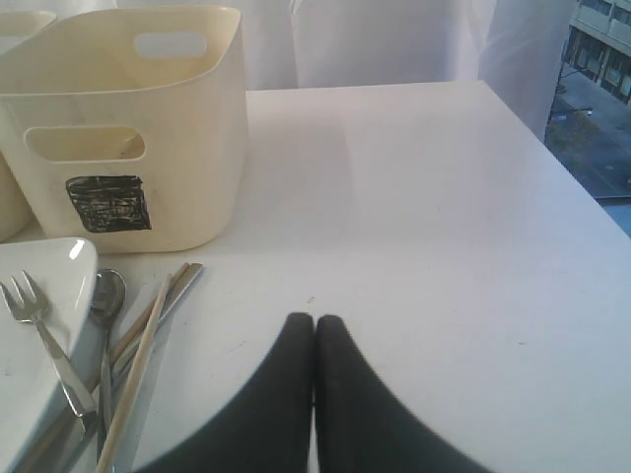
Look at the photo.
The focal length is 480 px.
In a top-to-bottom list of what's in the photo, would the spoon at x=110, y=290 be placed ahead of the wooden chopstick at x=134, y=379? Format: JSON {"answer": "yes"}
Turn this photo upside down. Is the wooden chopstick at x=134, y=379 then to the left or right of the gripper? Format: JSON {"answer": "right"}
